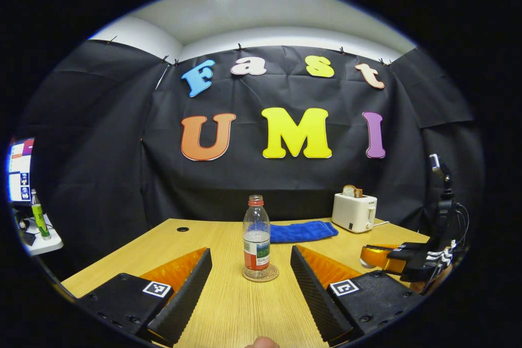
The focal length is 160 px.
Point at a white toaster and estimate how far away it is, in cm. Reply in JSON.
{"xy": [353, 209], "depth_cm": 49.7}
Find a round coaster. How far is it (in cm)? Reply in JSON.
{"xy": [273, 274], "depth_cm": 29.3}
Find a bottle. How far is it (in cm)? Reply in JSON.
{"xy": [255, 218], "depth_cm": 27.6}
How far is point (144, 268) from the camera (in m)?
0.26
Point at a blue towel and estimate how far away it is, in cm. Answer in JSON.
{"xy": [316, 229], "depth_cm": 50.6}
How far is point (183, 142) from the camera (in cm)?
68.6
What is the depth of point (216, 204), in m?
0.70
